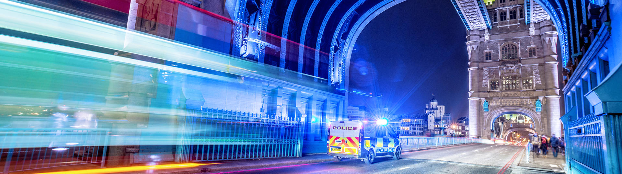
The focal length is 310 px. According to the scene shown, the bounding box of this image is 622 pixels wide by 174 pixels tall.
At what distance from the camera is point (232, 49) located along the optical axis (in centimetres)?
1545

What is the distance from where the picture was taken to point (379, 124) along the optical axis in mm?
15211

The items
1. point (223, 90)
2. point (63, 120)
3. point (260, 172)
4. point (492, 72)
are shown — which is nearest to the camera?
point (260, 172)

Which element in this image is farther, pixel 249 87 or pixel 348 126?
pixel 249 87

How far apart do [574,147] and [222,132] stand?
1169 cm

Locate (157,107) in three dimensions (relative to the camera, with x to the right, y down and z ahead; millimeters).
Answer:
(-6627, 880, 13320)

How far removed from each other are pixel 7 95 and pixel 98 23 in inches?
154

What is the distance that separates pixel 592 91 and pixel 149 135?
13.2 m

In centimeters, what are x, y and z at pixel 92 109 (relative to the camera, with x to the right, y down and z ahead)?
(-1058, 110, 1498)

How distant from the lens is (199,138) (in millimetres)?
11453

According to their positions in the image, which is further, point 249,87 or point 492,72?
point 492,72

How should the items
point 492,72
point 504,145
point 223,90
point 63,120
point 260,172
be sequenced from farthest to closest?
point 492,72 > point 504,145 > point 223,90 > point 63,120 > point 260,172

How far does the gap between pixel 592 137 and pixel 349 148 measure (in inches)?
350

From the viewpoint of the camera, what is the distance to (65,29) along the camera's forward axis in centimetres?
966

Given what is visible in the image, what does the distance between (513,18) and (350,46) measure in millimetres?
41376

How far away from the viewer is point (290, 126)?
49.9 feet

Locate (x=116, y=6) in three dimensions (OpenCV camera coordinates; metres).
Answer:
(-10.14, -4.16, 16.08)

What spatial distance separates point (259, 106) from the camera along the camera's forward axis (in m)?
18.0

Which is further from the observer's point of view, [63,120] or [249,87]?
[249,87]

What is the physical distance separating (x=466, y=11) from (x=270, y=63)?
130 feet

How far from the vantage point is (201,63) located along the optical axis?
15.2m

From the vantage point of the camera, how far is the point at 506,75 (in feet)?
171

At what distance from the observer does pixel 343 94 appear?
84.1 feet
